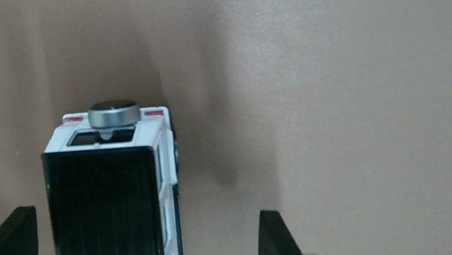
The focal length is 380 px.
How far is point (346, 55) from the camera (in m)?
0.180
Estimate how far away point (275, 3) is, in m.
0.177
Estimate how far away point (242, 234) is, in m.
0.193
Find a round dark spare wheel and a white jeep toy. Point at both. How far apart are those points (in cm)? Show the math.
Round dark spare wheel: pixel (113, 112), depth: about 14.8 cm
White jeep toy: pixel (117, 227), depth: about 13.5 cm
Offset in the image plane: about 4.0 cm
Depth offset = 14.8 - 13.5 = 1.3 cm
Total distance = sqrt(offset in the image plane^2 + depth offset^2) = sqrt(4.0^2 + 1.3^2) = 4.2 cm
